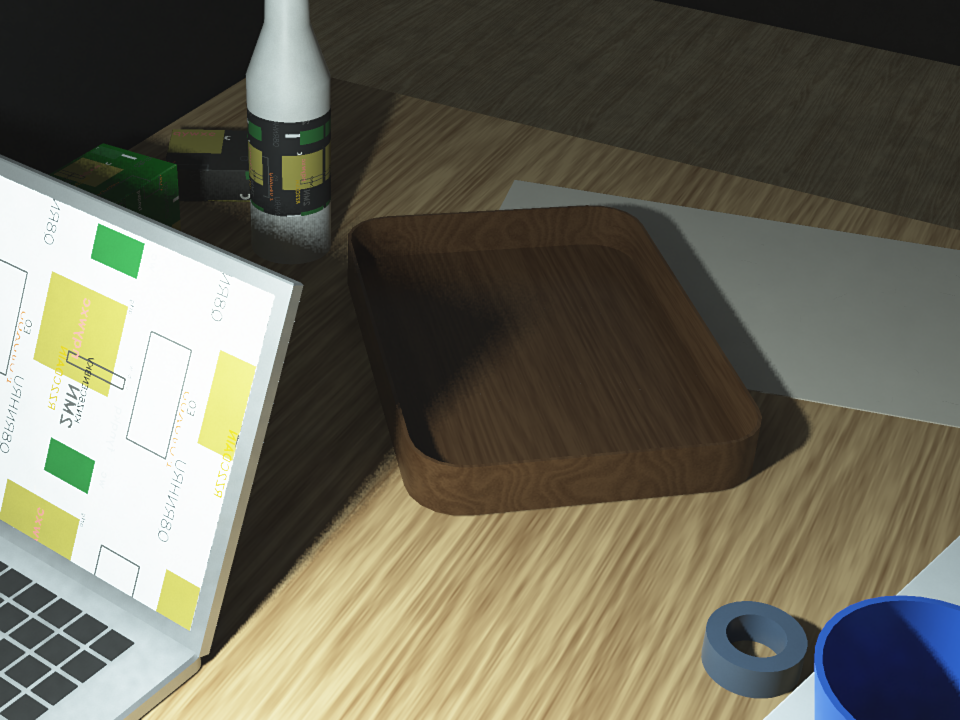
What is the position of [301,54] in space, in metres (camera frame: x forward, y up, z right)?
(1.041, 0.212, -0.124)

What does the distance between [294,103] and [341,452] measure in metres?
0.27

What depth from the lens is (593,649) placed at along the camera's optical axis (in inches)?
31.40

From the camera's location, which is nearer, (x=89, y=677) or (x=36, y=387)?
(x=89, y=677)

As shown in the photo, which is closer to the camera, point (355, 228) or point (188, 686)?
point (188, 686)

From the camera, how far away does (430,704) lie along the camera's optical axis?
2.489ft

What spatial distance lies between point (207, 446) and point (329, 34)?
3412mm

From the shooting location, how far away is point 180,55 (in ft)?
4.30

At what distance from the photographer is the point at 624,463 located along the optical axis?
887 millimetres

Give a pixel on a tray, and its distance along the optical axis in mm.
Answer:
(543, 361), 1020 mm

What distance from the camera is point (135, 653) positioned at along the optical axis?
29.96 inches

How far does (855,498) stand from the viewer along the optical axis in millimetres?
919

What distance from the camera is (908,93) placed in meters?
3.90

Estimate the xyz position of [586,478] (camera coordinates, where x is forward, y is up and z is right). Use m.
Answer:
(0.887, -0.070, 0.063)

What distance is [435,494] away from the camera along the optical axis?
0.88 m

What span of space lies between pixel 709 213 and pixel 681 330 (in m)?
0.20

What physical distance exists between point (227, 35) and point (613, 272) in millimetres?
472

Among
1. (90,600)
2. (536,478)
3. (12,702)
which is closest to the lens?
(12,702)
